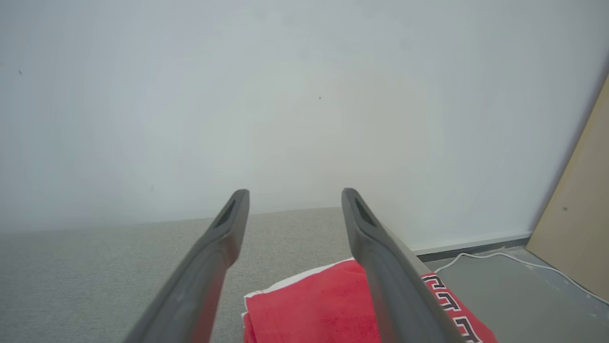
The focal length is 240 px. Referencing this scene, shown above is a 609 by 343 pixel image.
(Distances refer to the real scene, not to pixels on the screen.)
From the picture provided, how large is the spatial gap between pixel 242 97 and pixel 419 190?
1.729ft

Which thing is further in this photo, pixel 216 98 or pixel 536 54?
pixel 536 54

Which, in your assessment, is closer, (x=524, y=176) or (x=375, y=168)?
(x=375, y=168)

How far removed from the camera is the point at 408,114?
562 mm

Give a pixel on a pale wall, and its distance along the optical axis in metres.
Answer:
(286, 95), 0.490 metres

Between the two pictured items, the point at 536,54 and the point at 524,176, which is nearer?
the point at 536,54

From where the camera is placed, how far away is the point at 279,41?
1.478ft

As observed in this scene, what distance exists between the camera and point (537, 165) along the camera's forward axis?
724mm

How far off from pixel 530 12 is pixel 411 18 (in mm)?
341

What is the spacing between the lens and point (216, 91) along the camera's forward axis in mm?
459

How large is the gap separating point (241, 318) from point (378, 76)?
1.676ft

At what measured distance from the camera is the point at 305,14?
0.45 metres

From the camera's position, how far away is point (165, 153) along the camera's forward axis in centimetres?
48.2

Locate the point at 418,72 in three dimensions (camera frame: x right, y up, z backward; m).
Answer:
(0.266, 0.223, -0.531)

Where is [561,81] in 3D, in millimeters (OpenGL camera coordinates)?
(733, 251, -620)

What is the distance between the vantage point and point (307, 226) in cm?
37.3

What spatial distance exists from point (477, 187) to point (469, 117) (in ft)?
0.77

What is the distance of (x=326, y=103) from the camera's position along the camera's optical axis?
0.51m
